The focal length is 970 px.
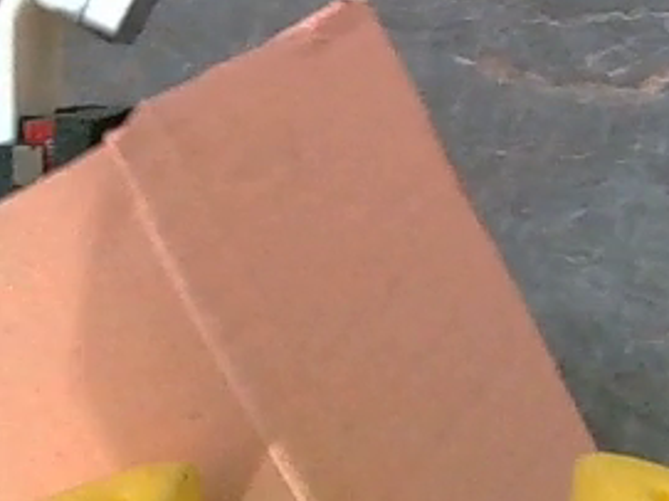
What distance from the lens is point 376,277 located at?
0.377 feet

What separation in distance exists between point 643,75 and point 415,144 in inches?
11.81

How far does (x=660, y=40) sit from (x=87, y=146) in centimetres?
26.1

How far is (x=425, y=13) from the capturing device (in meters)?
0.464

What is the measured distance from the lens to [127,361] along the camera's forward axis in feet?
0.355

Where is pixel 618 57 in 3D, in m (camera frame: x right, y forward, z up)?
(0.120, 0.398, 0.081)

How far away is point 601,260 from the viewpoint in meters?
0.371

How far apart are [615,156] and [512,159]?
0.149ft

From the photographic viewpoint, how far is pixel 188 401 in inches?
4.24

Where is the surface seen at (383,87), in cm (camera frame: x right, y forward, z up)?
(0.6, 11.6, 2.0)

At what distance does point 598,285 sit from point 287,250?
0.921 feet

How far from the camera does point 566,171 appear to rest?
39.2 centimetres

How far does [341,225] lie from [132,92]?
0.474m

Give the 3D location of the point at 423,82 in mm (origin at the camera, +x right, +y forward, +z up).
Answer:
(42, 450, 80)

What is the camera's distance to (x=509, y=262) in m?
0.392

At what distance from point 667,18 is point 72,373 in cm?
34.6

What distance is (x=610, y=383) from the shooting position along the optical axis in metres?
0.352

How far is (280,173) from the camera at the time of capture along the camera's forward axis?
4.25 inches
